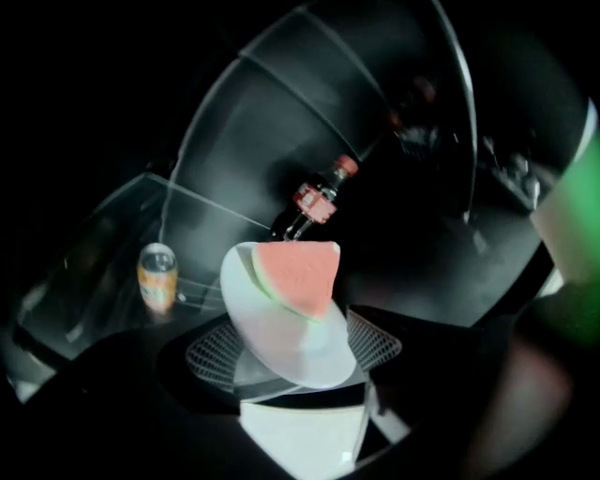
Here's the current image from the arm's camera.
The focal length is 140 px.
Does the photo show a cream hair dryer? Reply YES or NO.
NO
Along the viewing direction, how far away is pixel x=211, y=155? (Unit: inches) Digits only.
7.1
